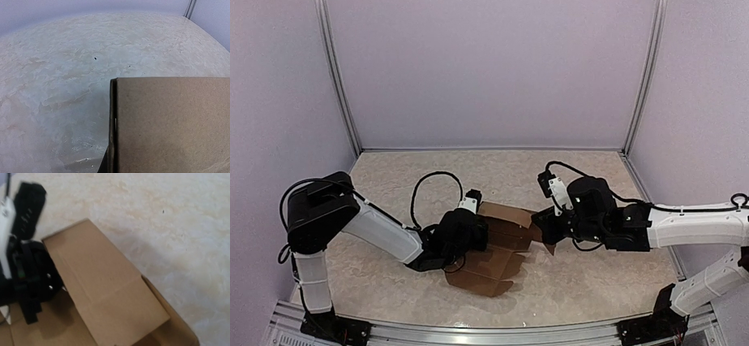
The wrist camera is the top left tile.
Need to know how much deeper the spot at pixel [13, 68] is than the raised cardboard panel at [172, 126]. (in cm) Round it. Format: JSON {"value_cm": 16}
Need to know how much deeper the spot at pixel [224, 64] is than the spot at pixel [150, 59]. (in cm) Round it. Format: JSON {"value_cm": 4}
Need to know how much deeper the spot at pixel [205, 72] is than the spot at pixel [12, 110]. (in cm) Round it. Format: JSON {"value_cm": 10}
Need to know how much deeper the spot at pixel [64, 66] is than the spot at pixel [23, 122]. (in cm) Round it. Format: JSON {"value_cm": 7}
